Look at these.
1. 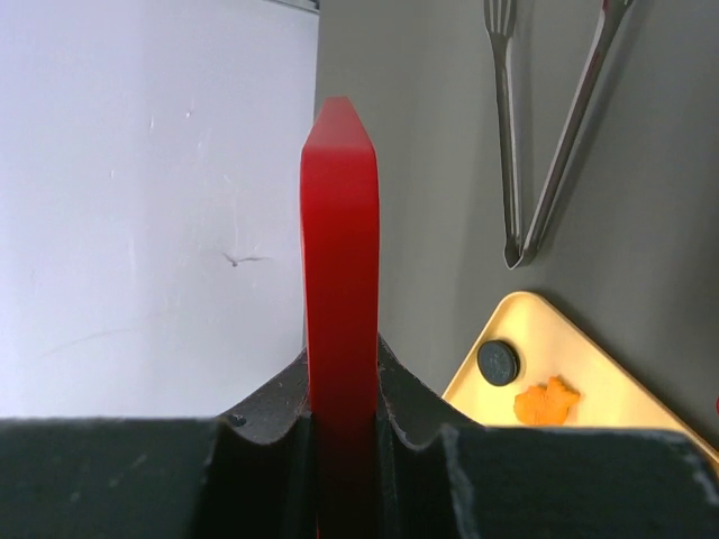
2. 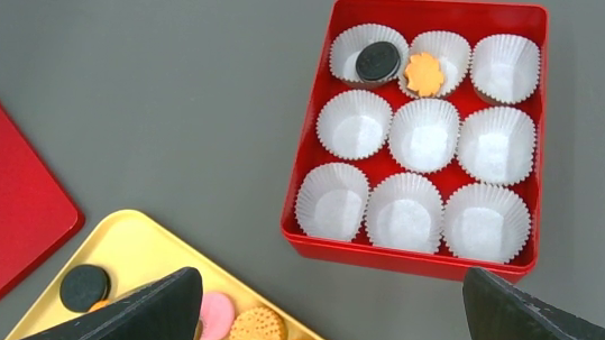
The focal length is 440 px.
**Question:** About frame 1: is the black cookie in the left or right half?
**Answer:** right

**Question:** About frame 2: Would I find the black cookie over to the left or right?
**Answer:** left

